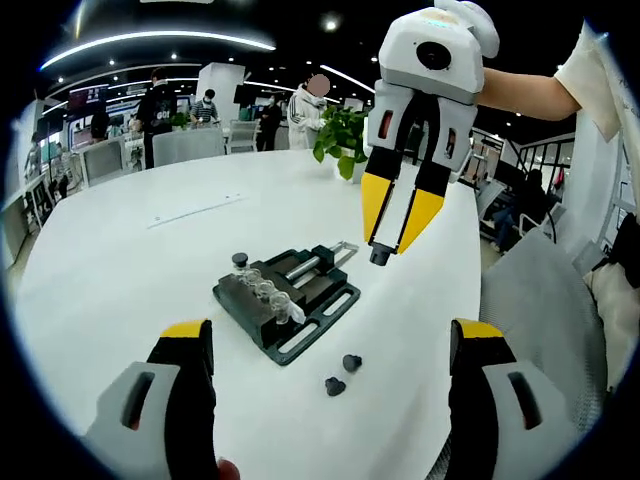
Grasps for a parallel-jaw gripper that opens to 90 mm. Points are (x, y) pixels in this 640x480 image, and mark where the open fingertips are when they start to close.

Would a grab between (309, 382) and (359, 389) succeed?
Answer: Yes

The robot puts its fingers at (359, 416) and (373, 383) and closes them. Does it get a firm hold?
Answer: No

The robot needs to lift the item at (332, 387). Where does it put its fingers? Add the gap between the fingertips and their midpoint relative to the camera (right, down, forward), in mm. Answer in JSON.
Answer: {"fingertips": [[313, 393], [353, 381]], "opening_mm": 42, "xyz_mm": [6, 146, 158]}

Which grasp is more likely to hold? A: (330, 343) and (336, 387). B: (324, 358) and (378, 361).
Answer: B

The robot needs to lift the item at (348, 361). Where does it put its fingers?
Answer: [[333, 354], [369, 372]]

